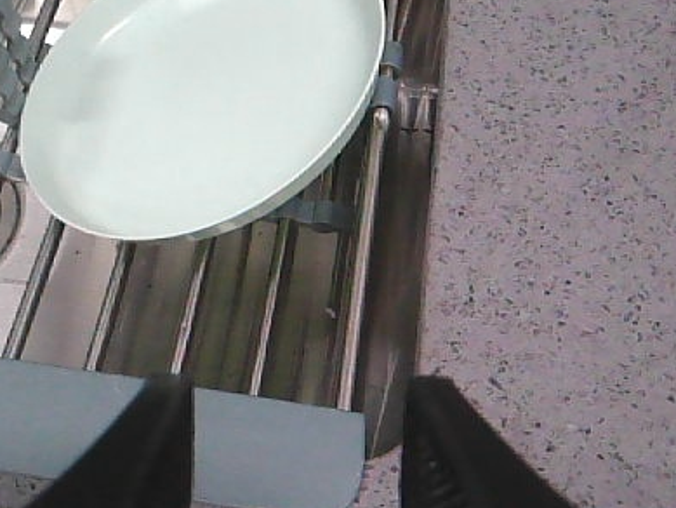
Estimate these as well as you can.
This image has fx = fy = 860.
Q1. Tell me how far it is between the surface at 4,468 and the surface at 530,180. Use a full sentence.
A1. The surface at 530,180 lies at a distance from the surface at 4,468 of about 21.9 cm.

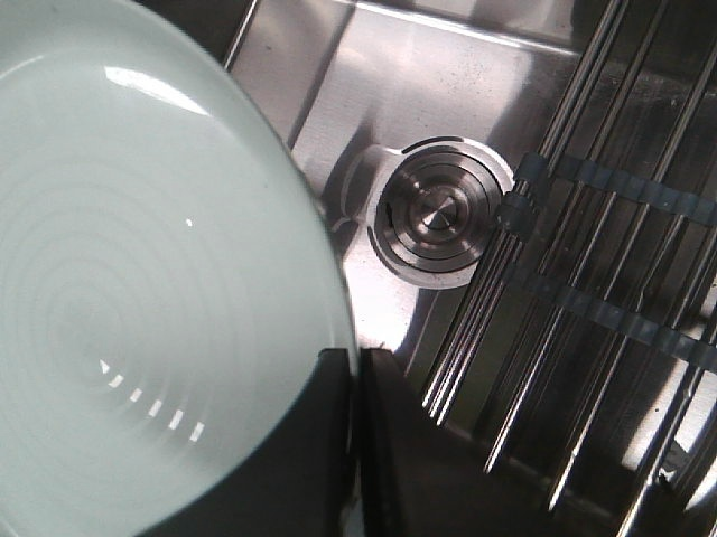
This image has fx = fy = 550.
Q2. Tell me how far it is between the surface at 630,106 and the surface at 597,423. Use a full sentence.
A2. The surface at 597,423 lies at a distance from the surface at 630,106 of about 23.7 cm.

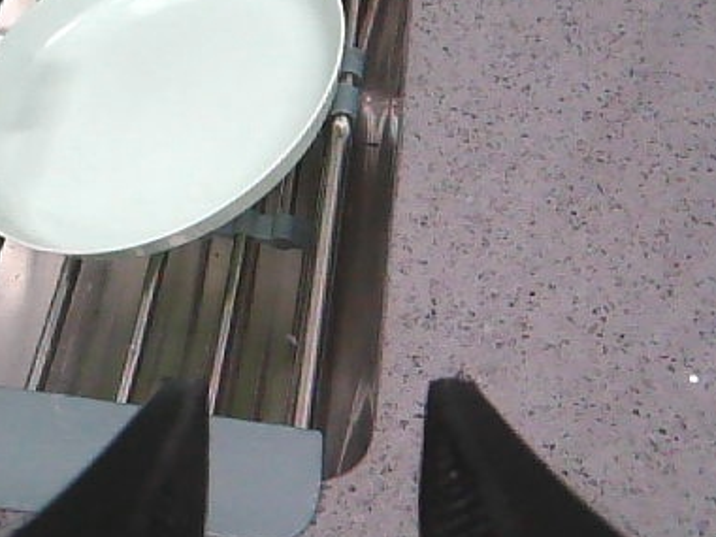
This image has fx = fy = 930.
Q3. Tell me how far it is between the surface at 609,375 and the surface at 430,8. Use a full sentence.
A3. The surface at 430,8 lies at a distance from the surface at 609,375 of about 17.9 cm.

